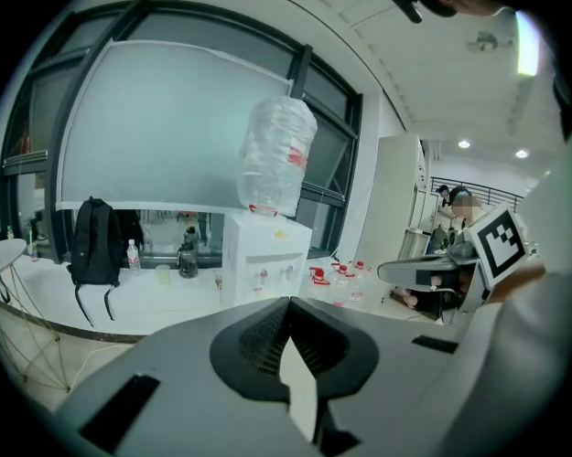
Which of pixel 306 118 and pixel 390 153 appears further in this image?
pixel 390 153

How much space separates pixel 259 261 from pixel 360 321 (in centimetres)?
45.8

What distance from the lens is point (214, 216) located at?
102.3cm

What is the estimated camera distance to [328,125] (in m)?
1.26

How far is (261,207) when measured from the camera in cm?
47.1

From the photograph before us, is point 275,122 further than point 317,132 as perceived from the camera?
No

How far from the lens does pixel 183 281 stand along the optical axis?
27.38 inches

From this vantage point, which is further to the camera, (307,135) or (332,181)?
(332,181)

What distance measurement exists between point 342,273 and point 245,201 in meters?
0.96

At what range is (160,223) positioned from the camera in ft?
2.61

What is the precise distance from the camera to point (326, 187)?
61.29 inches

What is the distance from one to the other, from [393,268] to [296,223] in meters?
0.43

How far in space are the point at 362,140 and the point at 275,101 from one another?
148.1 centimetres

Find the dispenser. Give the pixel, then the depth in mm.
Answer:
[264,258], 497 mm

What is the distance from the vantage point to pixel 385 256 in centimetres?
116.4

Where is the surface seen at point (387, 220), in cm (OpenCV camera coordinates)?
(99.1, -7.5, 117.1)

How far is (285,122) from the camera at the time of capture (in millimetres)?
408

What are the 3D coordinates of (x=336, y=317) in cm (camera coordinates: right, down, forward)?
(3.0, 5.4, 7.2)
